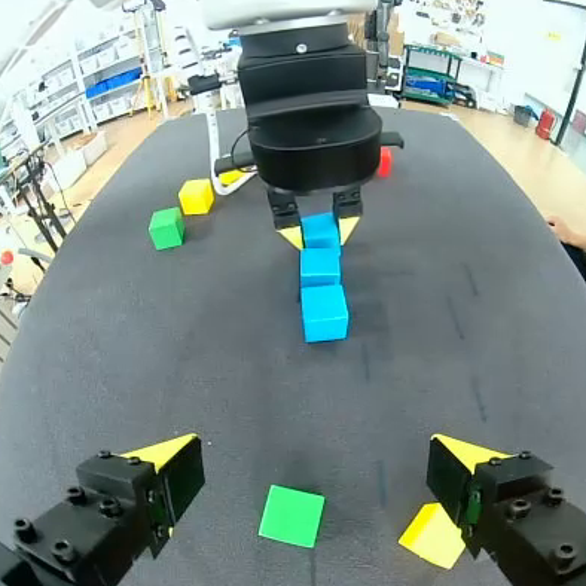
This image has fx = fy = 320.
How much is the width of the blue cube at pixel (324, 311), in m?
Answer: Somewhere near 0.031 m.
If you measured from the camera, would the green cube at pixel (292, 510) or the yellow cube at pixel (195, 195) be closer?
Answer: The green cube is nearer.
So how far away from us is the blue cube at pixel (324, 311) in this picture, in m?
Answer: 0.217 m.
